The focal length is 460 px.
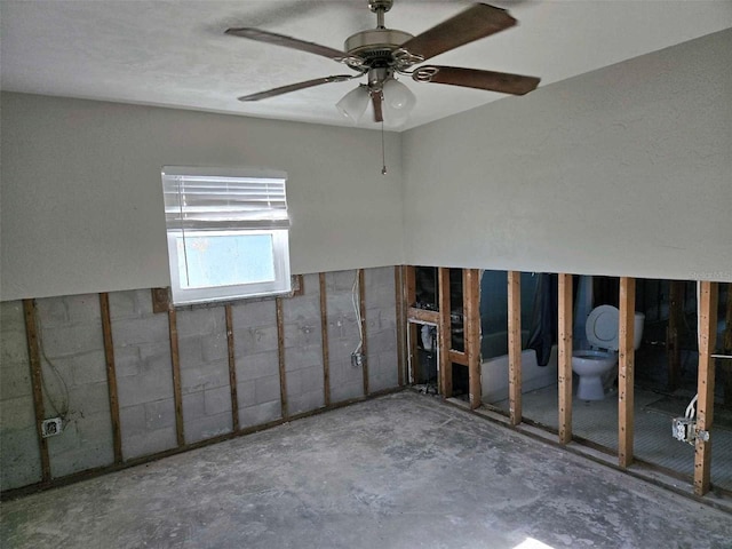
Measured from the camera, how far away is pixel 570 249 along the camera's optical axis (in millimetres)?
3090

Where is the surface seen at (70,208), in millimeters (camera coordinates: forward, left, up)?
(2938, 1885, 419)

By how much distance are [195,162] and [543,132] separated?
2.48m

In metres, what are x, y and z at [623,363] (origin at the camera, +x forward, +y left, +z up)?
(2.92, -1.64, -0.56)

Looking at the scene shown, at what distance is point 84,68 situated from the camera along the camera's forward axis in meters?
2.38

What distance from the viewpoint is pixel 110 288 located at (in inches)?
122

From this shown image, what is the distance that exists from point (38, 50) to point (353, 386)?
3.30m

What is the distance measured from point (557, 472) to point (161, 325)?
2850 millimetres

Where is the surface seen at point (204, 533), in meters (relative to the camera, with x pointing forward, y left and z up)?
(2.46, 0.86, -1.38)

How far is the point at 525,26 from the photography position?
2104 millimetres

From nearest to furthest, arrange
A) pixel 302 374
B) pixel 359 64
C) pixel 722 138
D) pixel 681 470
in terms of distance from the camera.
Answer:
pixel 359 64, pixel 722 138, pixel 681 470, pixel 302 374

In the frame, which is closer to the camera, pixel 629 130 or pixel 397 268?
pixel 629 130

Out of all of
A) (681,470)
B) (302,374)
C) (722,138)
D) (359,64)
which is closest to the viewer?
(359,64)

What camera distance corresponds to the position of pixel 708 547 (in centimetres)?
218

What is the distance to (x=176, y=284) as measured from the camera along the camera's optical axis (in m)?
3.41

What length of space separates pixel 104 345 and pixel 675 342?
472cm

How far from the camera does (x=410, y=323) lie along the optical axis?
4.60 metres

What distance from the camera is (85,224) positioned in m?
2.99

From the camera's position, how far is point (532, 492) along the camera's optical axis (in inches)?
107

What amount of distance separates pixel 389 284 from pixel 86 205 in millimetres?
2582

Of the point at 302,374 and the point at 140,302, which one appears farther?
the point at 302,374

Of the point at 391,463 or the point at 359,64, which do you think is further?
the point at 391,463

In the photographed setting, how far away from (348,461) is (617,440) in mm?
1897
